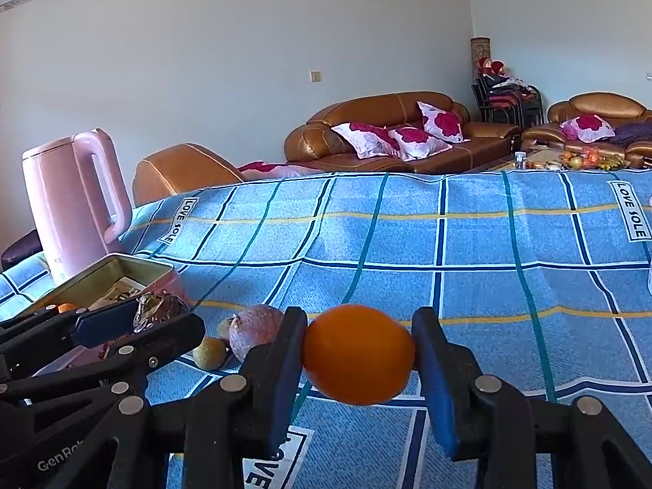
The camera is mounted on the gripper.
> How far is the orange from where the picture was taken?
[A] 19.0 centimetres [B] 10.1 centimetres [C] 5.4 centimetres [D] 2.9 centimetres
[B]
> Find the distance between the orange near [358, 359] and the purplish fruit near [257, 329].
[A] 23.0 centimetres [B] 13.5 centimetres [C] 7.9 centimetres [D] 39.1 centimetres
[B]
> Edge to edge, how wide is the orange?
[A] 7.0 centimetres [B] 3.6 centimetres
[B]
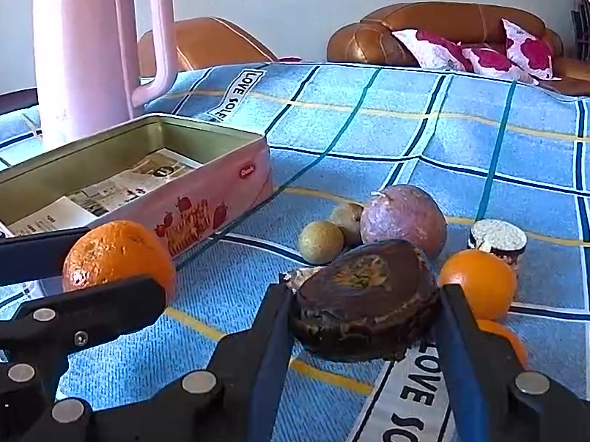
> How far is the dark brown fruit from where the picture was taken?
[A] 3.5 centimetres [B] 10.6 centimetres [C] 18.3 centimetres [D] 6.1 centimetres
[B]
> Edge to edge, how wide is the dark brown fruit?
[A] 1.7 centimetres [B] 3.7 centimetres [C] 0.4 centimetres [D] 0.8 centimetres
[B]
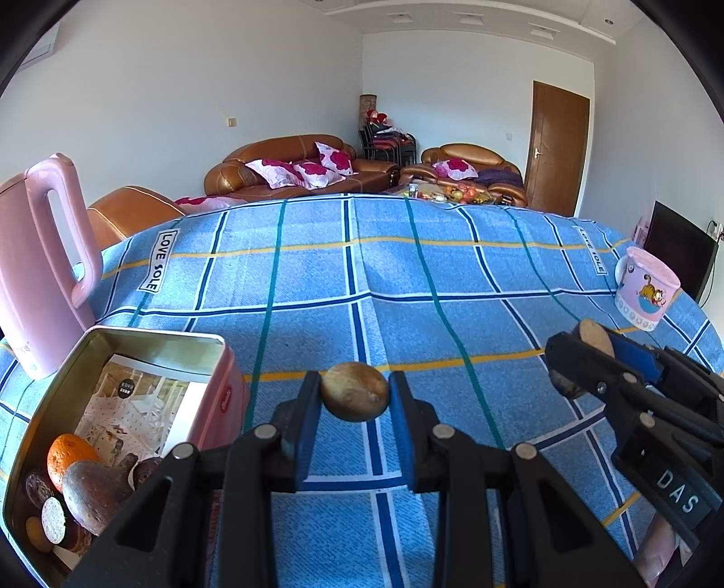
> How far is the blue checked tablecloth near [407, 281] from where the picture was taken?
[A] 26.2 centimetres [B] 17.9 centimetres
[A]
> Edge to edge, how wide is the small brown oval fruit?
2.8 centimetres
